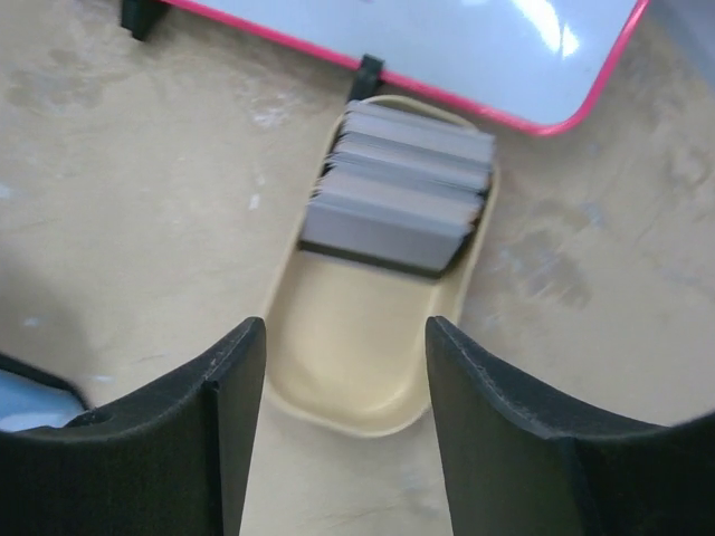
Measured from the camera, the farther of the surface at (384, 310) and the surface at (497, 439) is the surface at (384, 310).
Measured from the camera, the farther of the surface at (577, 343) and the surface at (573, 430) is the surface at (577, 343).
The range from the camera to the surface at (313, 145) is 320 mm.
